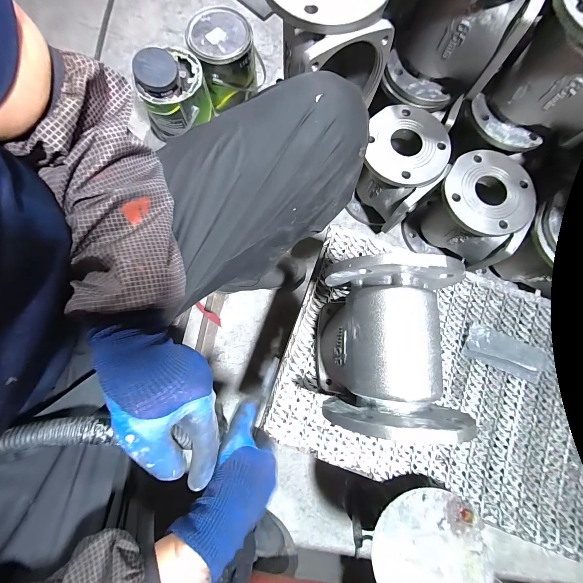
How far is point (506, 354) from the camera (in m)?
0.455
